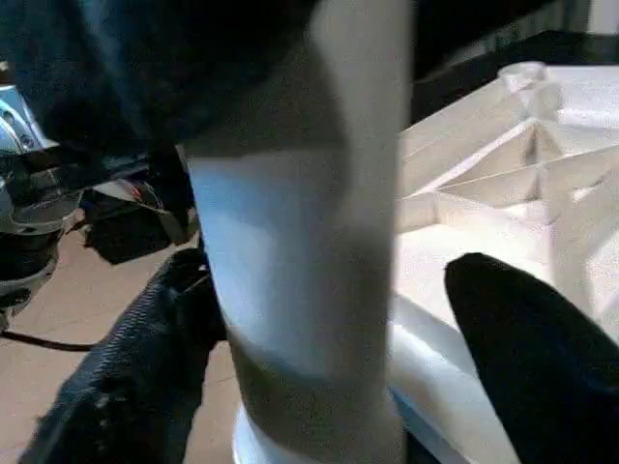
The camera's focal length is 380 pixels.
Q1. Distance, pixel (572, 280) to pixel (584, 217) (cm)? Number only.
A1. 8.0

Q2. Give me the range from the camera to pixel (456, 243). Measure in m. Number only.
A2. 0.337

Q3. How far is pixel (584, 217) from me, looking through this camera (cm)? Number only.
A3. 32.4

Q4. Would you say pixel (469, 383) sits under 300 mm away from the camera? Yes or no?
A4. yes

